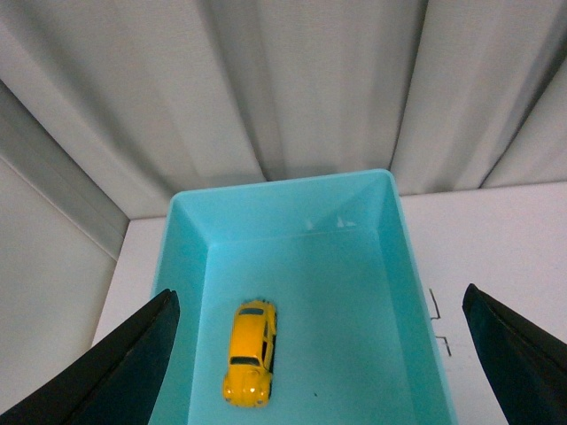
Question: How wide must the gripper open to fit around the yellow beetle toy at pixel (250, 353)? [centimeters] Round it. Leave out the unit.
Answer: 5

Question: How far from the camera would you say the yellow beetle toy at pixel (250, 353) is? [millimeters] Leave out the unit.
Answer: 334

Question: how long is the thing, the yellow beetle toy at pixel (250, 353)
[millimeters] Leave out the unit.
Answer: 102

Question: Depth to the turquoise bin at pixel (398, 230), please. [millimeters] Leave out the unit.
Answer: 344

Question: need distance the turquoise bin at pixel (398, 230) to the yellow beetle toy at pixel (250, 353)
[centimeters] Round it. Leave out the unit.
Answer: 18

